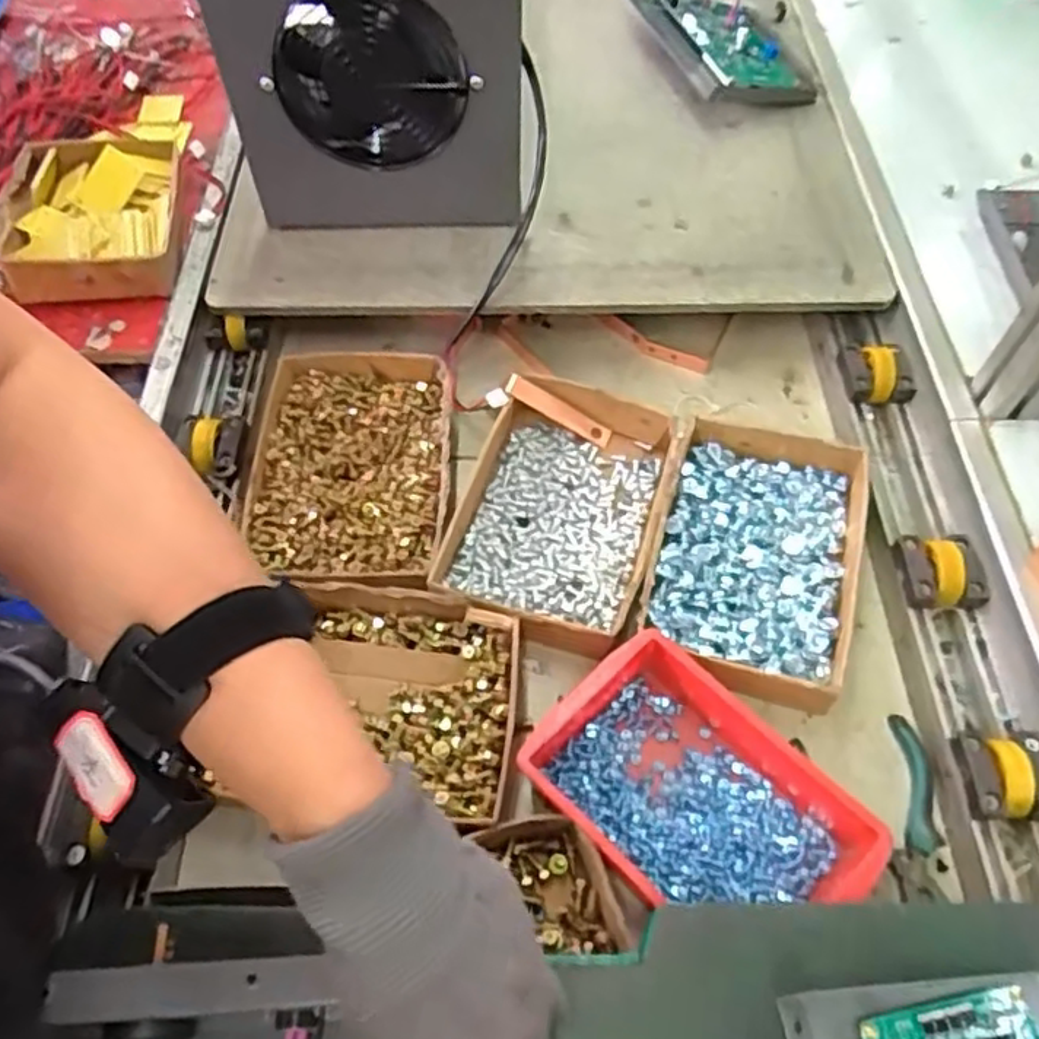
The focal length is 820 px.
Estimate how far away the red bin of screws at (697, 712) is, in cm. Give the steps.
Edges: (593, 667), (864, 900)
True span: about 23.0 cm
Span in the image = sqrt((864 - 593)^2 + (900 - 667)^2) = 357 px
Depth = focal length * true span / span in the image = 820 * 23.0 / 357 = 52.8 cm
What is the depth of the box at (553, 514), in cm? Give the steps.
Edges: (624, 398), (528, 639)
True span: about 20.7 cm
Span in the image = sqrt((624 - 528)^2 + (639 - 398)^2) = 259 px
Depth = focal length * true span / span in the image = 820 * 20.7 / 259 = 65.5 cm
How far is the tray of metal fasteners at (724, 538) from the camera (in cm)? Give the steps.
Edges: (774, 431), (737, 692)
True span: about 20.3 cm
Span in the image = sqrt((774 - 737)^2 + (692 - 431)^2) = 264 px
Depth = focal length * true span / span in the image = 820 * 20.3 / 264 = 63.1 cm
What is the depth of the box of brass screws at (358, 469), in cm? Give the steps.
Edges: (344, 353), (344, 580)
True span: about 18.7 cm
Span in the image = 580 - 353 = 227 px
Depth = focal length * true span / span in the image = 820 * 18.7 / 227 = 67.6 cm
